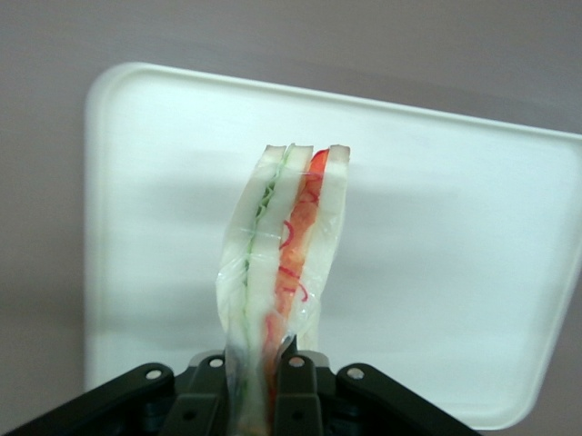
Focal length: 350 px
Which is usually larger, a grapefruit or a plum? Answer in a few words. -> A grapefruit
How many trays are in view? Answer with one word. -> One
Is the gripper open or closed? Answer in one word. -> Closed
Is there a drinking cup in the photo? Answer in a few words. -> No, there isn't one.
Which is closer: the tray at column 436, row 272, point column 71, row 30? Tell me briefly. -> Closer: point column 71, row 30
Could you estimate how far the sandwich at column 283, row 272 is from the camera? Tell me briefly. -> The depth is 5.0 inches.
